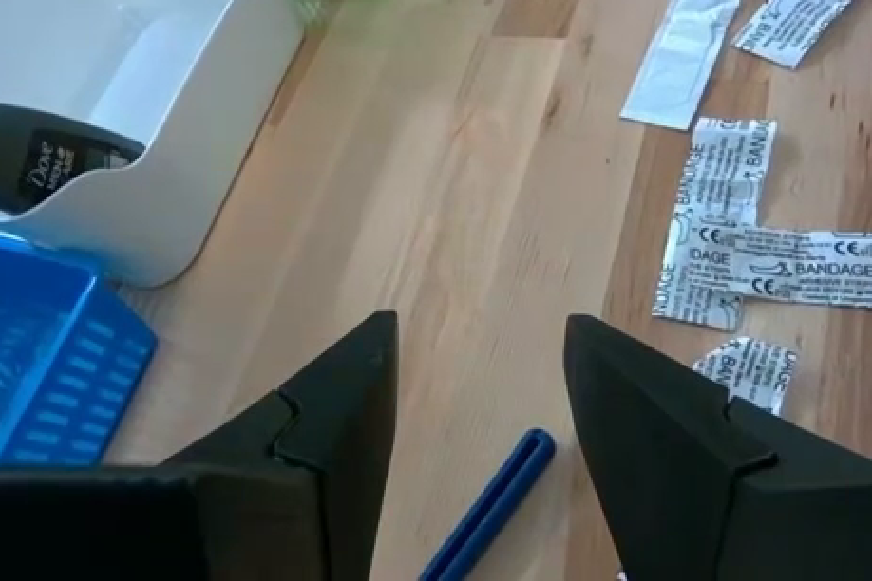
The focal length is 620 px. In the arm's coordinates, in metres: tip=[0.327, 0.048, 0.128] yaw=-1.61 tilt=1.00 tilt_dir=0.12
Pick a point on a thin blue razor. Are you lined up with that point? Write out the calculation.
Thin blue razor: at (491, 504)
Where the gripper would land, going straight down: (547, 508)
Error right in the image: about -0.018 m
Error up in the image: about 0.001 m
Image right, in the arm's axes = (cos(yaw), sin(yaw)) = (cos(-1.61), sin(-1.61)) = (-0.039, -0.999)
Image up, in the arm's axes = (-sin(yaw), cos(yaw)) = (0.999, -0.039)
Move = error right * image right + error up * image up = -0.018 * (-0.039, -0.999) + 0.001 * (0.999, -0.039) = (0.002, 0.018) m
Target = tip + move = (0.327, 0.048) + (0.002, 0.018) = (0.329, 0.066) m
Distance to move = sqrt(0.002^2 + 0.018^2) = 0.018 m
Lined up (within 0.02 m)? 0.018 < 0.02, so yes
